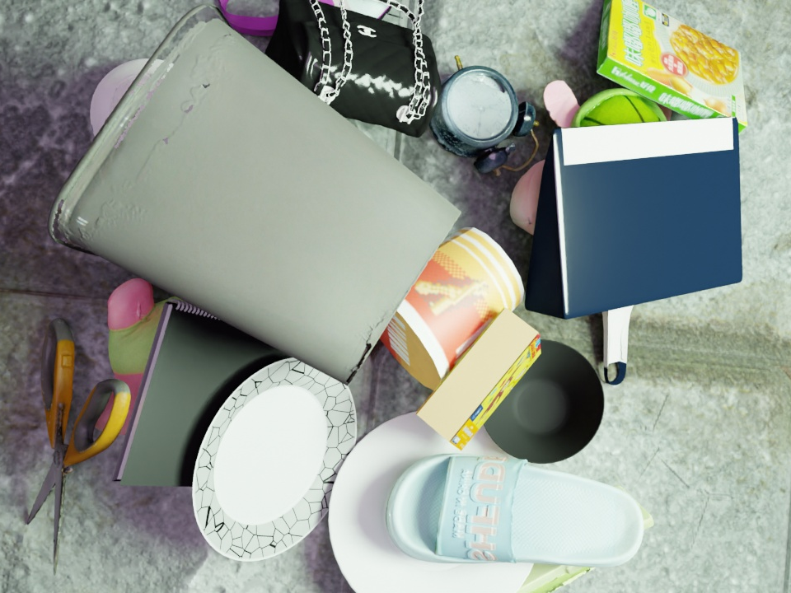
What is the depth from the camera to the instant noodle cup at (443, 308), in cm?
73.4
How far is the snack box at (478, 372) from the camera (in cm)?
71.7
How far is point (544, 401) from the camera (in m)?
0.749
